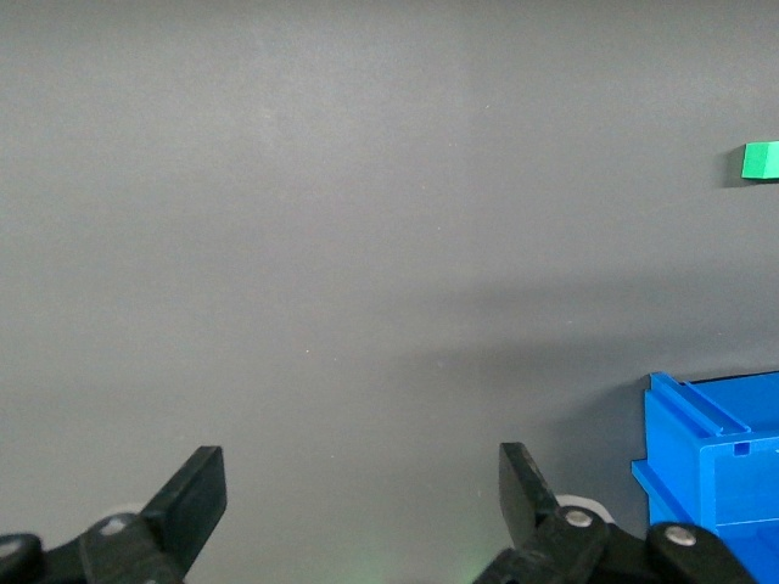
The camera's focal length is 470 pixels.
**You're looking through the wrist camera. How would you move to aim straight at the blue bin near (712, 475) (cm)?**
30.7 cm to the right, 12.7 cm down

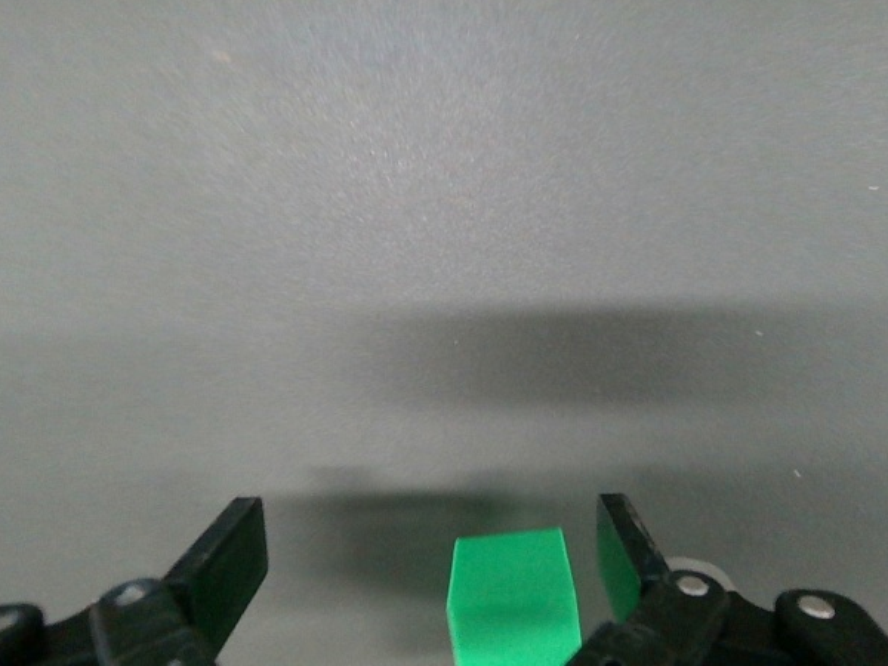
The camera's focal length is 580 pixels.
**You're looking through the wrist camera. How would you move to aim straight at the green cube near (511, 595) (cm)?**
2.2 cm to the right, 1.1 cm down

